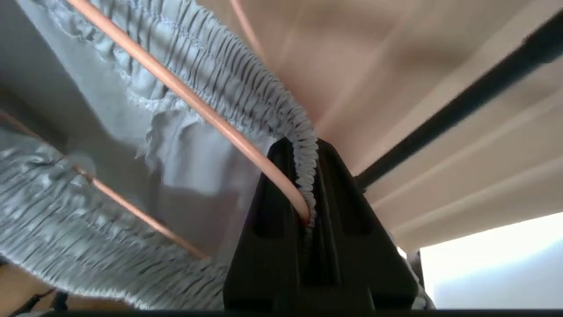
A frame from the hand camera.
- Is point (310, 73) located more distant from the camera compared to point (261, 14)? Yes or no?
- yes
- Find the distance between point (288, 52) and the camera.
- 20.7 in
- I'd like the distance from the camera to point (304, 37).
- 19.5 in
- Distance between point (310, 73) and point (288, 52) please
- 2.7 in
